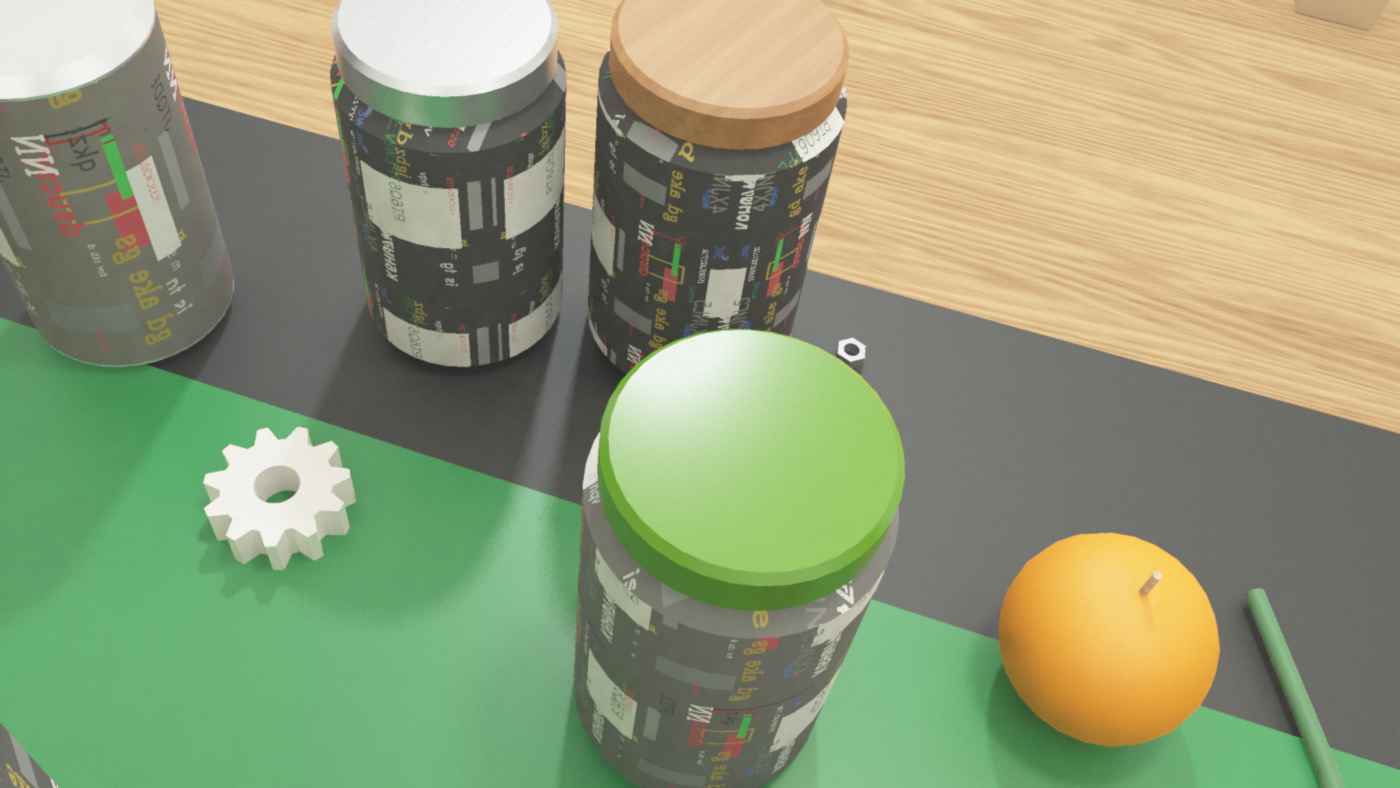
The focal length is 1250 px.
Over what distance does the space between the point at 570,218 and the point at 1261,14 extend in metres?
1.91

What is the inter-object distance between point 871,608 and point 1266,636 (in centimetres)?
12.7

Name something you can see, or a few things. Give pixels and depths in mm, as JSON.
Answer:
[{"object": "gear", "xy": [289, 518], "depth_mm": 377}]

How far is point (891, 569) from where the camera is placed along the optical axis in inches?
16.00

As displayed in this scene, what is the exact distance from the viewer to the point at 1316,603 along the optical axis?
0.41 m

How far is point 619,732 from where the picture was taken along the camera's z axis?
0.33 meters

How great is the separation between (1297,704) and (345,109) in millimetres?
336

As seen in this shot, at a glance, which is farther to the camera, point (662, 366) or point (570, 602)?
point (570, 602)

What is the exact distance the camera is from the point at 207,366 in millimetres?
427

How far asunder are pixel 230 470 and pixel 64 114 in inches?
4.46

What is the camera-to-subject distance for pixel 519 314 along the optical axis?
0.42 m

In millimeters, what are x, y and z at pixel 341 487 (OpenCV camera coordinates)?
(-111, 29, 388)

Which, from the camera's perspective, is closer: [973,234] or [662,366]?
[662,366]

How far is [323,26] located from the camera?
5.861 feet

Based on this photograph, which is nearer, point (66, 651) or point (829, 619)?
point (829, 619)

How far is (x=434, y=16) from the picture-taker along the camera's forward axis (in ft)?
1.17

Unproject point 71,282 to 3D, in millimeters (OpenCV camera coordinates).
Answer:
(-192, -34, 382)

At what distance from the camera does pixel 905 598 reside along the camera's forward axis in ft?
1.31
